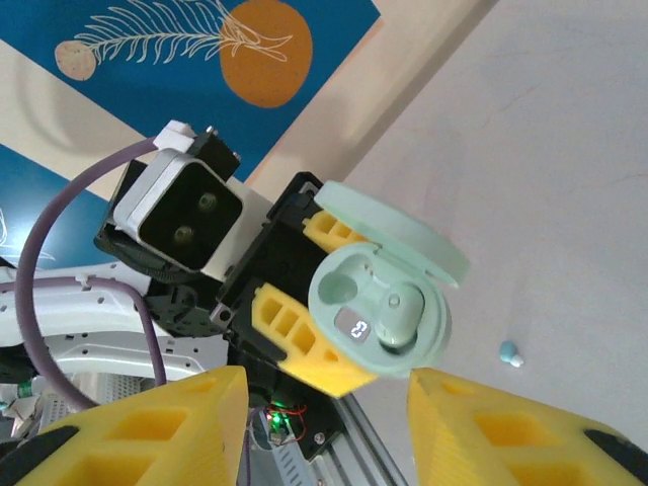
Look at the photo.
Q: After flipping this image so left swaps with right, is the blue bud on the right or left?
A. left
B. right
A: A. left
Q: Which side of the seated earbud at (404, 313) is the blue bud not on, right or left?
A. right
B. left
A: B. left
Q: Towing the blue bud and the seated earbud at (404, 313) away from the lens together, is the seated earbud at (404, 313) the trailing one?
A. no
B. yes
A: B. yes
